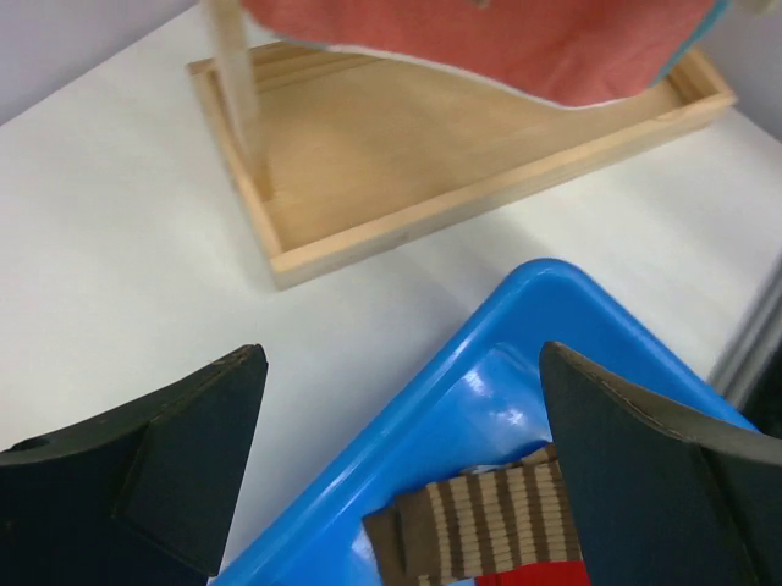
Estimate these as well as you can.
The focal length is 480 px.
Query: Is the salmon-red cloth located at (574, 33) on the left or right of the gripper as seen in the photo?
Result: Right.
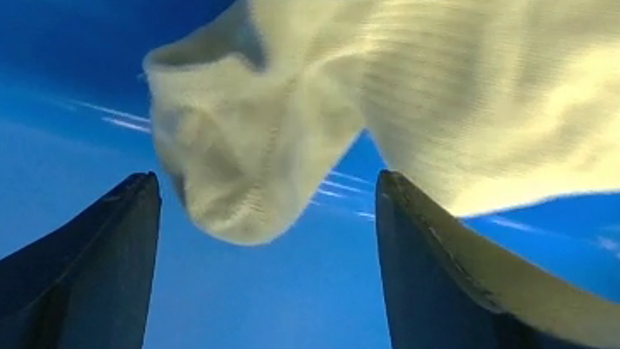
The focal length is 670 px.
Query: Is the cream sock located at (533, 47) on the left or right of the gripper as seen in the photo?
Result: Right.
